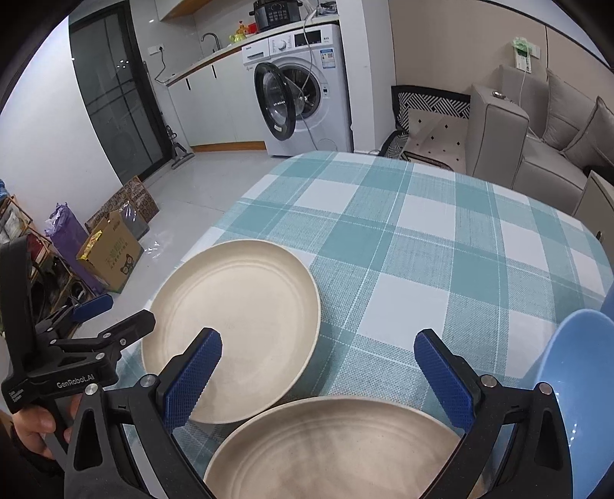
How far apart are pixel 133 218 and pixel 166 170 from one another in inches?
41.77

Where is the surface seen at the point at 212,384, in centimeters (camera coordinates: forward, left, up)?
(18.3, 9.8, -11.0)

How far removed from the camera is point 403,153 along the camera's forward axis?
129.3 centimetres

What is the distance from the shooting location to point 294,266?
23.3 centimetres

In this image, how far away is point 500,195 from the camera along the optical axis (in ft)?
0.970

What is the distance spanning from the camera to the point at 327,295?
23.3cm

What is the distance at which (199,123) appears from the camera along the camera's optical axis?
167.3cm

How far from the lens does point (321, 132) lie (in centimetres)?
119.1

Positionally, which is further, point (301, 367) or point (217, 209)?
point (217, 209)

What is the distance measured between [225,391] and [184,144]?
8.451 feet

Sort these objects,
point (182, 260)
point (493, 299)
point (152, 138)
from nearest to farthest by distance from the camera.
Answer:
1. point (493, 299)
2. point (182, 260)
3. point (152, 138)

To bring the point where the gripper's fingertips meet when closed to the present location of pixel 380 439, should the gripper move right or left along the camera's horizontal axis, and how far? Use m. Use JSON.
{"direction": "right", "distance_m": 0.044}

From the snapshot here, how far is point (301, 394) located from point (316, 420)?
0.107 ft

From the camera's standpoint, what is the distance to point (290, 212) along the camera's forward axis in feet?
1.071

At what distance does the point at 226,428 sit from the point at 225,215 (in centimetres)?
30.0

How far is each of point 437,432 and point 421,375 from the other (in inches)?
2.29

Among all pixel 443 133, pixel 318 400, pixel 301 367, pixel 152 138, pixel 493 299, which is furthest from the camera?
pixel 152 138

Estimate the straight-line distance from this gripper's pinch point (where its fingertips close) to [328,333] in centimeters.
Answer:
8.1

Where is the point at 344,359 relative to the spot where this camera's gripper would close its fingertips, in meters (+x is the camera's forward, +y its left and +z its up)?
(0.060, -0.022, -0.043)

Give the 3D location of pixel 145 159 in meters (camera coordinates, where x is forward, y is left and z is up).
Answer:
(1.651, 1.679, 1.029)

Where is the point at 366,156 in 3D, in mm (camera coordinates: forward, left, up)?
(408, -92, 207)

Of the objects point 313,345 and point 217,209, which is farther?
point 217,209

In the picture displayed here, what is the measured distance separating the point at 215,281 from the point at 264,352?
109 mm

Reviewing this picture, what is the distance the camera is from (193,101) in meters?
1.481

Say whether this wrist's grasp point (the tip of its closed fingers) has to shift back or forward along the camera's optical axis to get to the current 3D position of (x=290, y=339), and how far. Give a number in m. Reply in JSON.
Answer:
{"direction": "forward", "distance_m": 0.069}

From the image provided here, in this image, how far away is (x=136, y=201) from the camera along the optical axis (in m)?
1.173
